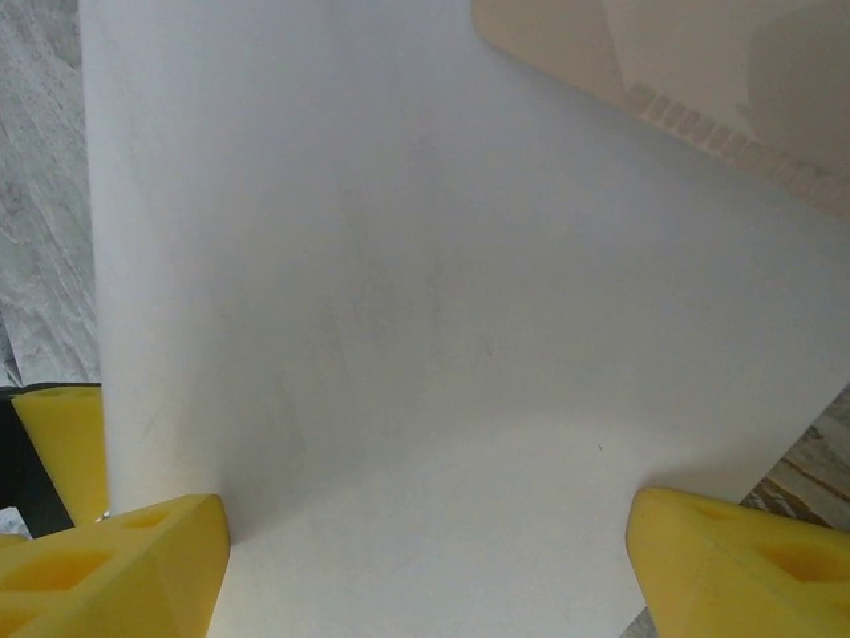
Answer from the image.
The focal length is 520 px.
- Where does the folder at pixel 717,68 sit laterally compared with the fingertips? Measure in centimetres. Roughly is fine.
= 4 to the right
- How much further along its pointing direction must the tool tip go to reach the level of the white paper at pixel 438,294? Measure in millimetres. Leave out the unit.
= 26
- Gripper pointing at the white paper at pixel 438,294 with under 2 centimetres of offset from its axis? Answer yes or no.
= no
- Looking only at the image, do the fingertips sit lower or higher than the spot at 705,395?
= lower
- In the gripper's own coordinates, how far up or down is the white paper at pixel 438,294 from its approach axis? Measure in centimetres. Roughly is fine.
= 3 up
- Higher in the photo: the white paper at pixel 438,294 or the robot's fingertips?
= the white paper at pixel 438,294
